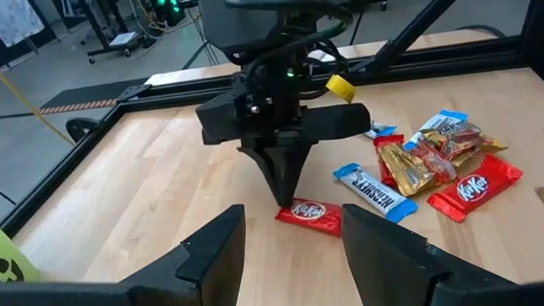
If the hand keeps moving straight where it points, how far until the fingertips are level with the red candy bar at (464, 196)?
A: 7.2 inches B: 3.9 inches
A: 7.2 inches
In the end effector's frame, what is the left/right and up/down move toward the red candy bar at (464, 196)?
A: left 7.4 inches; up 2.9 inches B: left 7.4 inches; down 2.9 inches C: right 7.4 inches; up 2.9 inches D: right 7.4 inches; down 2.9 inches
D: right 7.4 inches; down 2.9 inches
